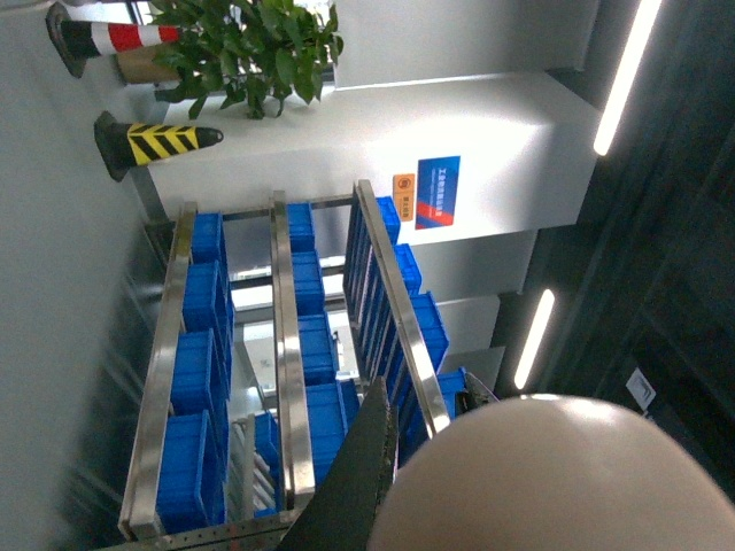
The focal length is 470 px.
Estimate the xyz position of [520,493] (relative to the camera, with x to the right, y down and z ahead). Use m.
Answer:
(0.019, 0.028, 0.063)

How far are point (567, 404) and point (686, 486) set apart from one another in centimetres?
2.0

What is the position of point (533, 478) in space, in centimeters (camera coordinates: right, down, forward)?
(2.2, 2.7, 6.4)

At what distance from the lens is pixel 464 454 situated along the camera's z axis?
2.82 inches

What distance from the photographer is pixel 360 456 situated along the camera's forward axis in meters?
0.08

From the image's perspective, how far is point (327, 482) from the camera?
0.257 ft

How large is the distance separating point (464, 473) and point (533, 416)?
14 millimetres

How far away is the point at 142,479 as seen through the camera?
5.325ft

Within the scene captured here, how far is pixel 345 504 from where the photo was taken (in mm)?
69

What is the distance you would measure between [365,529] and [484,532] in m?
0.02

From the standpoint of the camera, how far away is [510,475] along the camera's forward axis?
0.07 m

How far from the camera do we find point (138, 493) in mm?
1589

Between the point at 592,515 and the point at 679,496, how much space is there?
0.01m

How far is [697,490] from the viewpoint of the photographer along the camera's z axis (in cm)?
6.2

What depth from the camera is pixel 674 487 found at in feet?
0.20

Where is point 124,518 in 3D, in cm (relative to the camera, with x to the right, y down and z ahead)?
(-84.0, 77.0, 152.1)
